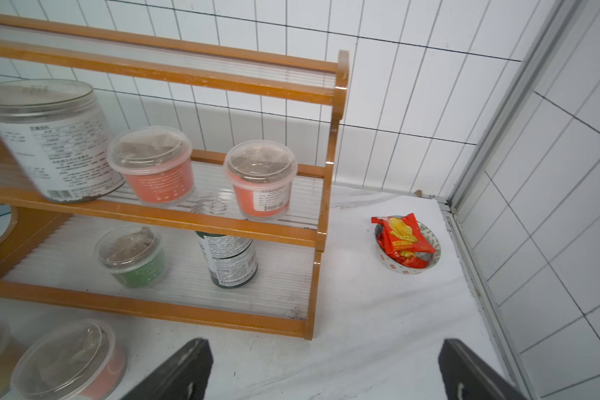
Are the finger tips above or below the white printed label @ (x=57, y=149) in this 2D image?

In the 2D image, the finger tips are below the white printed label @ (x=57, y=149).

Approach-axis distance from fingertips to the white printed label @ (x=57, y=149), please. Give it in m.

0.171 meters along the approach axis.

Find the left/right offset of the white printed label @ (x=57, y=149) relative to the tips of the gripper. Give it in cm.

Estimate: 26.5 centimeters left.

